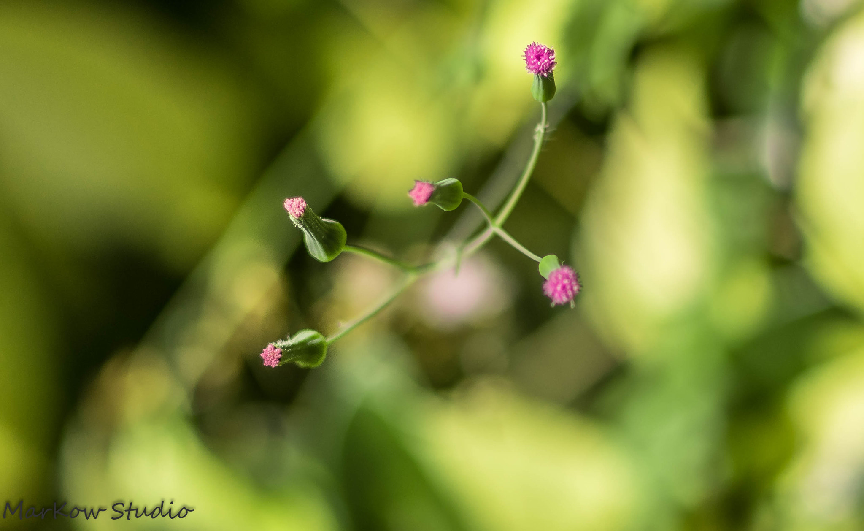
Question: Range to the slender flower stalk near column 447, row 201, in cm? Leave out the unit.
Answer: 10.0

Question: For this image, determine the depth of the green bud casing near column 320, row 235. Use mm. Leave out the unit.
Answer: 101

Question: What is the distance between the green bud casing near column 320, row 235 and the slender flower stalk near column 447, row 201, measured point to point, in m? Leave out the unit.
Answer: 0.021

